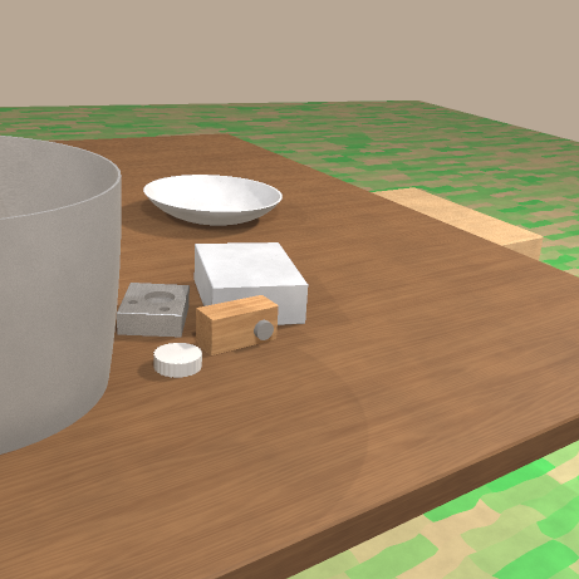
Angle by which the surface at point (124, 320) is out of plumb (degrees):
0
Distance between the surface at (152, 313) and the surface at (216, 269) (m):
0.09
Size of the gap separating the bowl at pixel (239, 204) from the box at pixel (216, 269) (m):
0.14
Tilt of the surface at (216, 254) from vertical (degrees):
90
